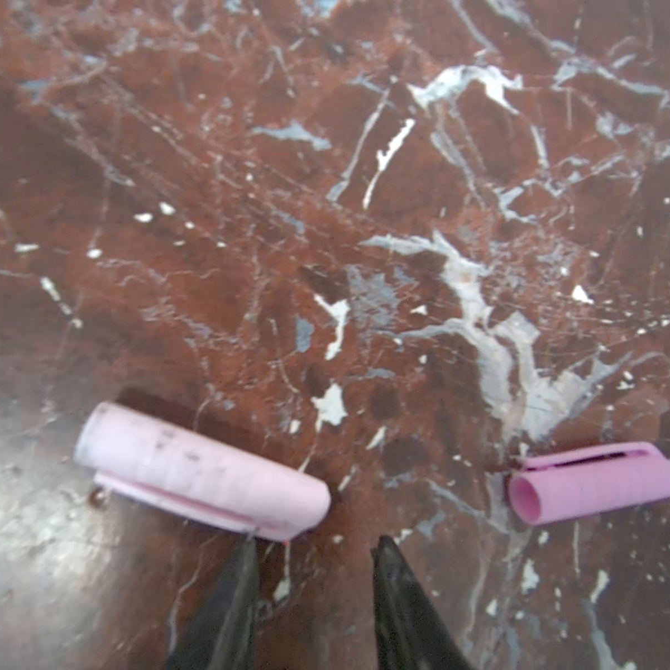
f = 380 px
on the wrist cam picture how far up or down is the pale pink cap at <201, 472> from where the fingers aim
[centimeters] Answer: 2.4 up
Right or left: which way to slide the gripper toward the darker pink cap at <594, 484>? Answer: right
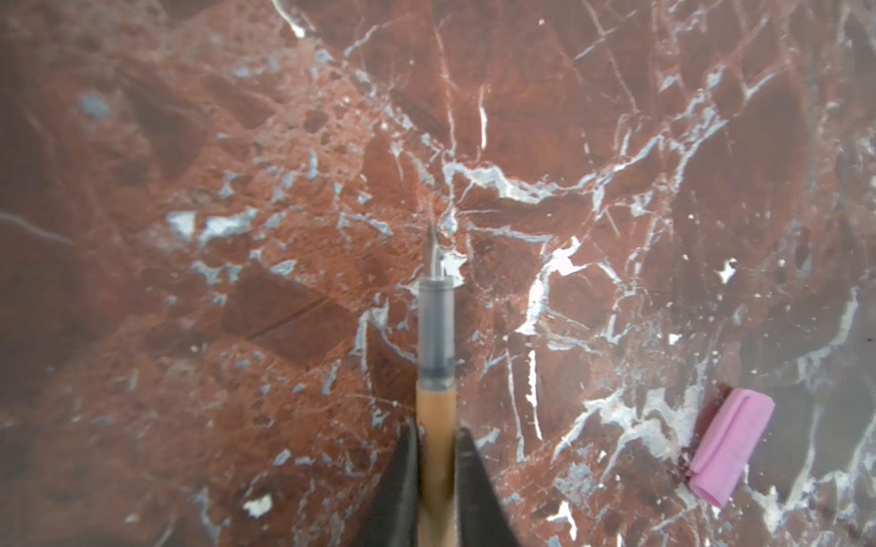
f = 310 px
on the wrist cam picture how far up or down is the tan pen at <436, 332> from where the fingers aim
[centimeters] Answer: 2.9 up
